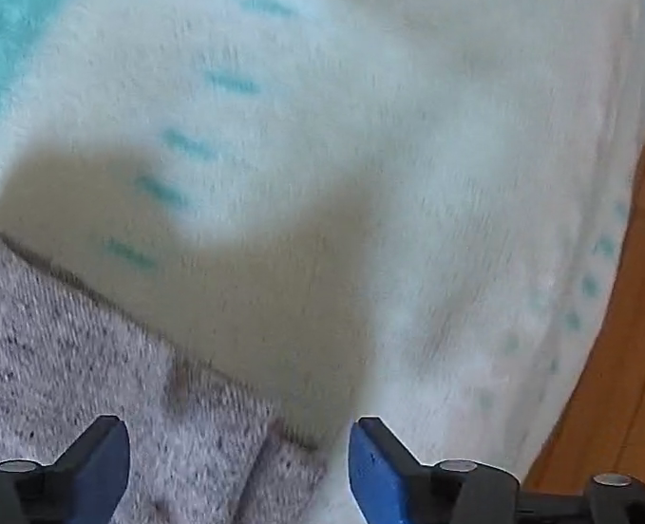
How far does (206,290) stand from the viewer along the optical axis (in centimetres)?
19.0

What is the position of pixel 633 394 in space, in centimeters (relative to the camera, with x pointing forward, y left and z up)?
(40.0, -19.2, -7.8)

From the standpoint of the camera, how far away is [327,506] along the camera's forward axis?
166 mm

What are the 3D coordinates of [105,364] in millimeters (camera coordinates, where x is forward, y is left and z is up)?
(174, 55, -26)

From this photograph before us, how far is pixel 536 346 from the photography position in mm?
175

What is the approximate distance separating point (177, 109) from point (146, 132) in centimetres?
1.2

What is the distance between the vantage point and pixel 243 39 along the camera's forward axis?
0.211m

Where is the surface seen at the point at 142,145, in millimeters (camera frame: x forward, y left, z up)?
(209, 54, 36)

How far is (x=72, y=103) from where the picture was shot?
22.2cm

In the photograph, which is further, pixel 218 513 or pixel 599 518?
pixel 218 513

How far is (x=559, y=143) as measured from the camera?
184 millimetres

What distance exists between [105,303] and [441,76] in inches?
4.54

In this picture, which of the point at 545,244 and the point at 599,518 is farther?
the point at 545,244

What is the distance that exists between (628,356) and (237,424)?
320 millimetres

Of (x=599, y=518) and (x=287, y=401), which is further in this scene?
(x=287, y=401)

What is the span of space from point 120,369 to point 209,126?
77mm

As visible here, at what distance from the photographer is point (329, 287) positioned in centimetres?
18.3

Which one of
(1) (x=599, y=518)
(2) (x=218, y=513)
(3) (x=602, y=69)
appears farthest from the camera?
(3) (x=602, y=69)

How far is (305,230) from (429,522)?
104 mm

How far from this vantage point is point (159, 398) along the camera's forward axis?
0.557 feet

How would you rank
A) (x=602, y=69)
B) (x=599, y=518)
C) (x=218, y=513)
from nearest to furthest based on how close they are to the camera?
(x=599, y=518)
(x=218, y=513)
(x=602, y=69)

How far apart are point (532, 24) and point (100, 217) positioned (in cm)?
14.1

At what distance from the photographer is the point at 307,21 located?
0.207 m
